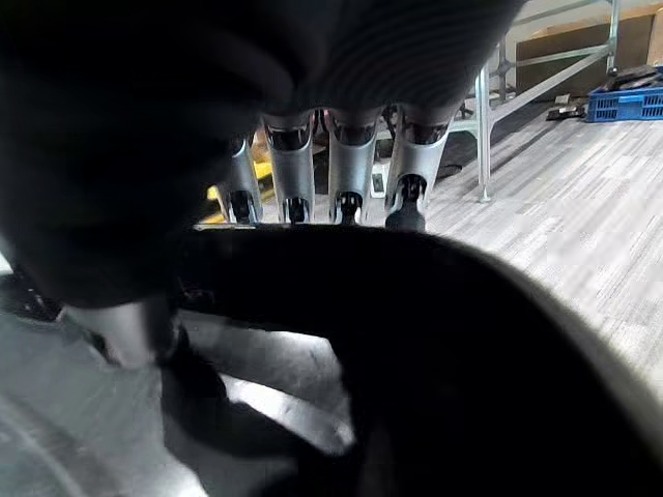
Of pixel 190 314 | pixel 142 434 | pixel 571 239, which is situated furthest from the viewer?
pixel 571 239

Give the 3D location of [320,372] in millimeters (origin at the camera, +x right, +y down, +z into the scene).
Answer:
(-1, 32, 90)

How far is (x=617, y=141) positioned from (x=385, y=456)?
5.755 ft

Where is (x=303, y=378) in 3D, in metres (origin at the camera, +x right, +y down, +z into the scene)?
(-0.006, 0.034, 0.090)

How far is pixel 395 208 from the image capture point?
0.405 feet

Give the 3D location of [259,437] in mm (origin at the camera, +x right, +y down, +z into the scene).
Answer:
(-16, 45, 79)

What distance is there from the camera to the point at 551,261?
82.0cm

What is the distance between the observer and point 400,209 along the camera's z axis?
0.383 ft

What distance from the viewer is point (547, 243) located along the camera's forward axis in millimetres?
883

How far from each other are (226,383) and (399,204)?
0.09 m

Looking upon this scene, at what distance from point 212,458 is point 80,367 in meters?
0.07

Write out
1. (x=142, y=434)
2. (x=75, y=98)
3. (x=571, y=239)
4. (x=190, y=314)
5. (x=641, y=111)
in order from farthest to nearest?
(x=641, y=111) → (x=571, y=239) → (x=190, y=314) → (x=142, y=434) → (x=75, y=98)

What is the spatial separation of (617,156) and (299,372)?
159.4 centimetres

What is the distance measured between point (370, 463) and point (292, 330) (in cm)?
4.5

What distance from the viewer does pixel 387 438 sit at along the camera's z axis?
73 millimetres

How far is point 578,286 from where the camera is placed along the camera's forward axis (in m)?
0.72

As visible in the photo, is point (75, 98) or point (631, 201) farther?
point (631, 201)

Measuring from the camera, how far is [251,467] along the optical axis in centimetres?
7.4

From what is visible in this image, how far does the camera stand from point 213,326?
0.11 meters

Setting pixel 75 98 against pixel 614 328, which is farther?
pixel 614 328

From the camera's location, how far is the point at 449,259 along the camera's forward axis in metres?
0.08

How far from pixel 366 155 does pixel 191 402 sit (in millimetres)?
99
